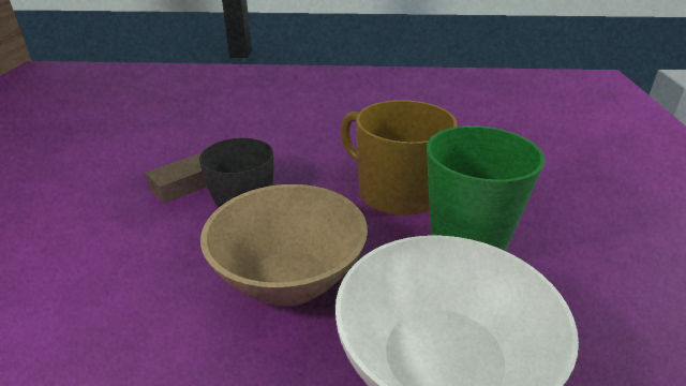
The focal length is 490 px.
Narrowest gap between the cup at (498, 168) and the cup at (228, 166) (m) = 0.153
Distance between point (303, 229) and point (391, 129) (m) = 0.163
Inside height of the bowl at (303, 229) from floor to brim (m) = 0.049
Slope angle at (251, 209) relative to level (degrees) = 64
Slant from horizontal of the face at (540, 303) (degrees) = 66
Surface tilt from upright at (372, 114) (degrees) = 2
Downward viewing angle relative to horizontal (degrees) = 34
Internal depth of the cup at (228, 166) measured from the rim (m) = 0.047
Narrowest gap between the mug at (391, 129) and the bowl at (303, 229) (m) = 0.057
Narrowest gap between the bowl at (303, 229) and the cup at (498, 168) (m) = 0.058
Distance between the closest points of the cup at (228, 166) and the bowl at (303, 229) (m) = 0.029
